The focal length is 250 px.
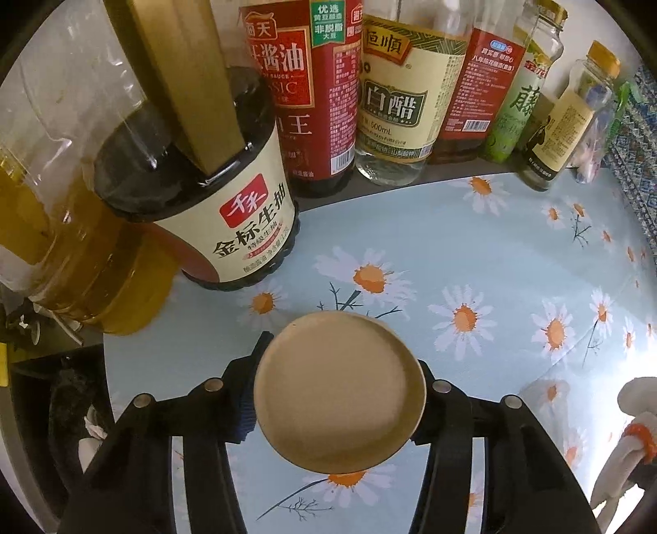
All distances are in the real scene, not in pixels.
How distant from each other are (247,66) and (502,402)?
0.186 metres

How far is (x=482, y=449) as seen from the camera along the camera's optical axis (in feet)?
0.410

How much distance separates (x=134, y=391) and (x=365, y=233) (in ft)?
0.731

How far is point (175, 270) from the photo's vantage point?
0.574 feet

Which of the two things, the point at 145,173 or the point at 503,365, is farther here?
the point at 503,365

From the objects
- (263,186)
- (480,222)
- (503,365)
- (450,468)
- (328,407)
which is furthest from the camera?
(480,222)

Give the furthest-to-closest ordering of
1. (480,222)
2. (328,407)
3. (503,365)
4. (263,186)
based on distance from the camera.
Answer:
(480,222)
(503,365)
(263,186)
(328,407)

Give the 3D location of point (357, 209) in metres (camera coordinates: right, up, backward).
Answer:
(0.022, 0.050, -0.192)

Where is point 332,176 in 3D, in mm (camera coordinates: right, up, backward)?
(2, 71, -174)

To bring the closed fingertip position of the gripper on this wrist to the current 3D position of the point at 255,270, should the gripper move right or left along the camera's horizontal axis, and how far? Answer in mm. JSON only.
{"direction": "left", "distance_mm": 47}

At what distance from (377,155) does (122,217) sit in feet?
0.541

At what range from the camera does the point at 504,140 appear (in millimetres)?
182

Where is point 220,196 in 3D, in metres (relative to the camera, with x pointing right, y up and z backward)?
(-0.043, 0.031, -0.091)

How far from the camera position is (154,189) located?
7.6cm

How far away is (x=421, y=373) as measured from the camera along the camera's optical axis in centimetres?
7.2

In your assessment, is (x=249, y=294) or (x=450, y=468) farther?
(x=249, y=294)

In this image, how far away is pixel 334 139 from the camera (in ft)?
0.470

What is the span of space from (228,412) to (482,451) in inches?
6.86

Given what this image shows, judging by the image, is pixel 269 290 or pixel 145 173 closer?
pixel 145 173

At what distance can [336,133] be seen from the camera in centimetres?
13.9

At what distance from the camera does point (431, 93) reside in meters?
0.110

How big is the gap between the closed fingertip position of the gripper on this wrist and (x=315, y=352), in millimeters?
59

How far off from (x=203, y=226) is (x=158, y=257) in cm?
8.7

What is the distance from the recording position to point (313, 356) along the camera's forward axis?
0.073 m

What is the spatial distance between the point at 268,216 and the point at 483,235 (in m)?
0.170

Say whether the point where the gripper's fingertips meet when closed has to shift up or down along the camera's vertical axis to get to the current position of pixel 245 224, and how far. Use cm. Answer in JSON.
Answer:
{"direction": "up", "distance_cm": 5.9}

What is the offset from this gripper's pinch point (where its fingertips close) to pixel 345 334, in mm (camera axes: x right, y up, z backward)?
(5, 17, 55)
